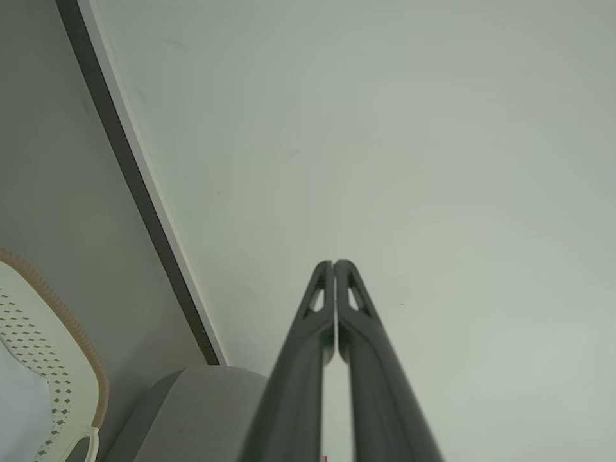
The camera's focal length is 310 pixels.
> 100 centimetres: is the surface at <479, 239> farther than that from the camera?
no
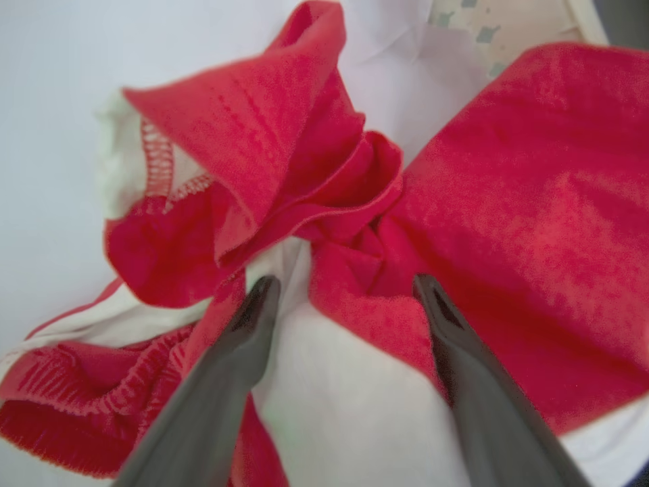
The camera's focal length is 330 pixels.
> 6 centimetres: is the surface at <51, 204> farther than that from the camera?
yes
